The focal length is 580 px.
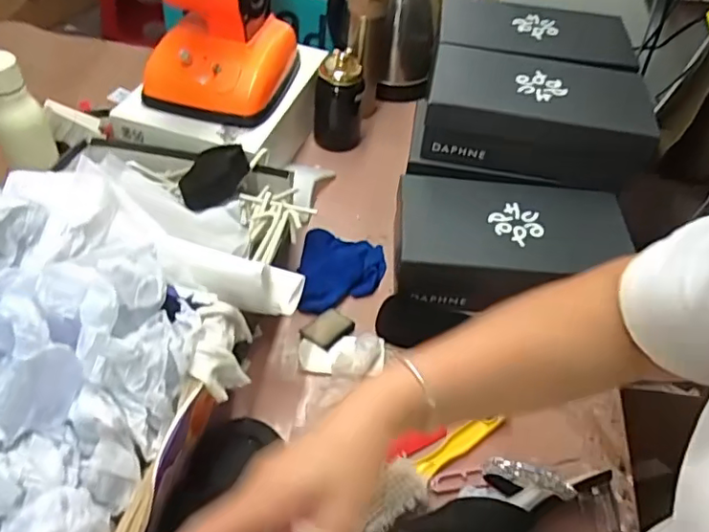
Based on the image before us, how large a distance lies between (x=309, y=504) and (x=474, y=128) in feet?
1.887

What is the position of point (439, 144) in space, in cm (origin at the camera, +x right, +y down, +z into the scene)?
(11.8, -16.7, 80.5)

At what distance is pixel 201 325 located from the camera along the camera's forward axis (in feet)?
1.786

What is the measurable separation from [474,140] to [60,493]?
0.624 m

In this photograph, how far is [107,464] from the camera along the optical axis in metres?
0.449

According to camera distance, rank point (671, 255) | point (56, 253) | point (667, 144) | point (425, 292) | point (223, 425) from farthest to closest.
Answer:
point (667, 144) → point (425, 292) → point (223, 425) → point (56, 253) → point (671, 255)

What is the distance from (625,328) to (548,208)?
41.0 centimetres

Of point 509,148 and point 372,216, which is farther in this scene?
point 372,216

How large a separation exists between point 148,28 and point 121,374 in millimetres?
2130

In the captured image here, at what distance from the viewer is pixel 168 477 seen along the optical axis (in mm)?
493

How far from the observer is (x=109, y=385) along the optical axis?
48.7 centimetres

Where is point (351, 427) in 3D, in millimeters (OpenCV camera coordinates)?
(-2, 98, 354)

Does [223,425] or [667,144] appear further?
[667,144]

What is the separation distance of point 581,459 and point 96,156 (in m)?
0.729

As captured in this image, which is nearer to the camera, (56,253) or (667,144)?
(56,253)

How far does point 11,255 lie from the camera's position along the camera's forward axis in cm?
51.3

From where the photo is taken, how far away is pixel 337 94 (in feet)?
2.950

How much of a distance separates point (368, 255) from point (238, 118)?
0.261m

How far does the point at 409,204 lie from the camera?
0.767 meters

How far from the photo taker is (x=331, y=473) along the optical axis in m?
0.343

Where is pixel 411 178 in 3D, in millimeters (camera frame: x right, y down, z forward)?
(79, -120, 799)

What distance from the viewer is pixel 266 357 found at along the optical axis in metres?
0.704

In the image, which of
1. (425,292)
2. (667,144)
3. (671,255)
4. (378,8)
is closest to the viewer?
(671,255)
